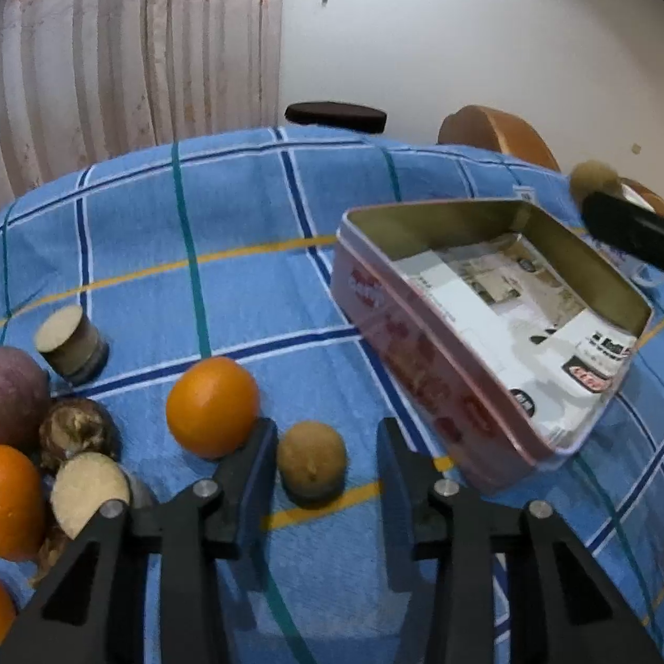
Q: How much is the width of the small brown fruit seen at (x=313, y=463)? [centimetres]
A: 2.4 cm
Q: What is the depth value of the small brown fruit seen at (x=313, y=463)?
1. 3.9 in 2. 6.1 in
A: 1. 3.9 in
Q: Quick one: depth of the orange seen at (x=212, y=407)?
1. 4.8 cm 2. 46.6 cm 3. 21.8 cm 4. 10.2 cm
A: 4. 10.2 cm
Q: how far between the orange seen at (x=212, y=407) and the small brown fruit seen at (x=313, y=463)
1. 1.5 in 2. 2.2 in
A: 1. 1.5 in
